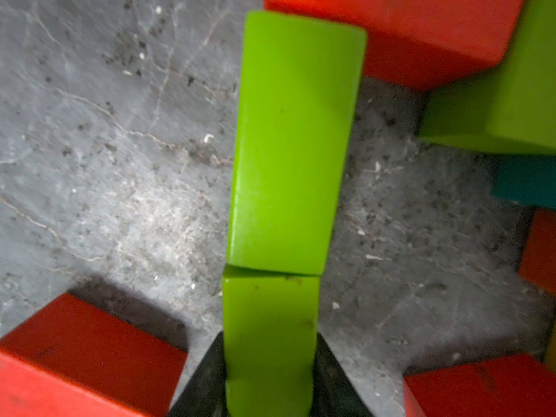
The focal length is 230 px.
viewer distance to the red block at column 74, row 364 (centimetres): 8.2
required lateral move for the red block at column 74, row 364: left
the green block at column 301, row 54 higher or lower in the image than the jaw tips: higher
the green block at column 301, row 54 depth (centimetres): 5.5
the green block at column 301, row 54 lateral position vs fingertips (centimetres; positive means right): 0.6
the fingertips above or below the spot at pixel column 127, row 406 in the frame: above
